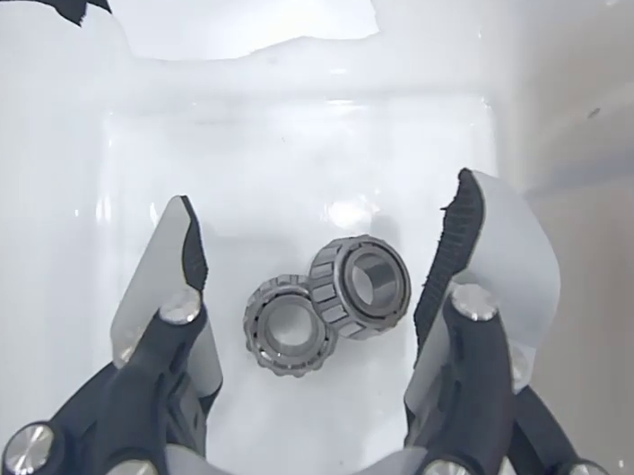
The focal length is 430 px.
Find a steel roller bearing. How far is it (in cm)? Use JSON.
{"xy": [357, 280], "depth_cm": 15.1}
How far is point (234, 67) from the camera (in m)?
0.157
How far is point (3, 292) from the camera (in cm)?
17.3
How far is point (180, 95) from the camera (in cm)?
17.9
